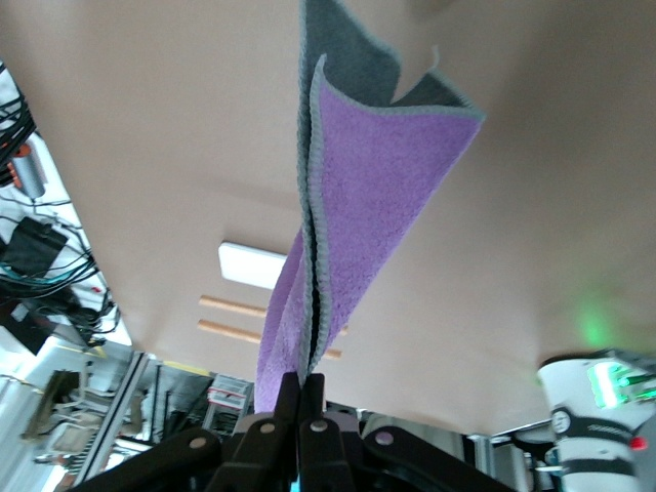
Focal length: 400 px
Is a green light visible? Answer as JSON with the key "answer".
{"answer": "yes"}
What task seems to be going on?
A robot gripper is holding up and handling a cloth.
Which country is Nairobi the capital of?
Kenya
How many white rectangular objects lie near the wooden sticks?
Just one
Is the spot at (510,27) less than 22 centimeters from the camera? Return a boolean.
false
